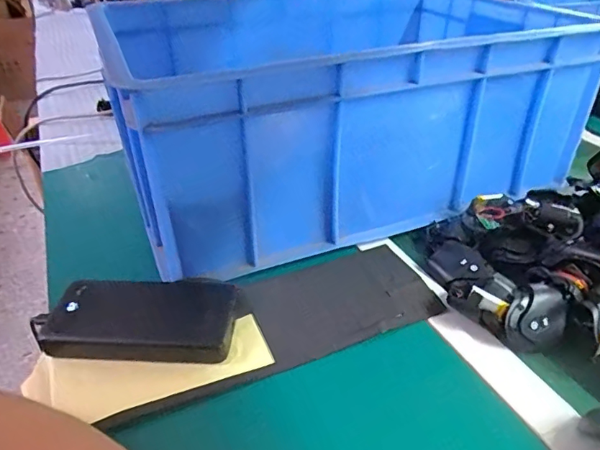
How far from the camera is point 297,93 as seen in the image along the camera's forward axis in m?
0.392

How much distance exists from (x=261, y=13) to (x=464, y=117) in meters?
0.384

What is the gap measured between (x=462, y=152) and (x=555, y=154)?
6.05 inches

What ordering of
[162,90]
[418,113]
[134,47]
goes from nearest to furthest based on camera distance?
1. [162,90]
2. [418,113]
3. [134,47]

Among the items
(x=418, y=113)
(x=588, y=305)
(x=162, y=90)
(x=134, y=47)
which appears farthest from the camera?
(x=134, y=47)

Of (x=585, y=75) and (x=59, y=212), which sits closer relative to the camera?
(x=585, y=75)

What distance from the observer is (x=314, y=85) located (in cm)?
39.3

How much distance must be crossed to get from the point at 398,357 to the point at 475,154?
25.2 centimetres

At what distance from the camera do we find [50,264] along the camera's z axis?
78.1 centimetres

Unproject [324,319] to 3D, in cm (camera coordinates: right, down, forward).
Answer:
(2.1, 8.1, 41.3)

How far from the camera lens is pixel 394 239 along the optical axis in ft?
1.720

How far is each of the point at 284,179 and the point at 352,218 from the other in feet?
0.306

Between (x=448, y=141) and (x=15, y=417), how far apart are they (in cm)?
43.5

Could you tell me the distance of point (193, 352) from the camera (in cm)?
38.2

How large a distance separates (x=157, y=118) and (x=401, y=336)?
0.261 meters

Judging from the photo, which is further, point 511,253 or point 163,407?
point 511,253

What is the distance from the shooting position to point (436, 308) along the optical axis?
1.410 feet

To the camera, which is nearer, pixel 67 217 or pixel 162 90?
pixel 162 90

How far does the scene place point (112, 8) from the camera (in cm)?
57.8

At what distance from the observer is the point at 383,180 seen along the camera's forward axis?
49.5cm

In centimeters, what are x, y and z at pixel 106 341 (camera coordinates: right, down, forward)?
(-15.5, 9.4, 38.5)

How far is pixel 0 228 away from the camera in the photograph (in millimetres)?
2072

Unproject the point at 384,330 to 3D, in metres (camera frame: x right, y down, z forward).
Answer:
(0.072, 0.089, 0.408)
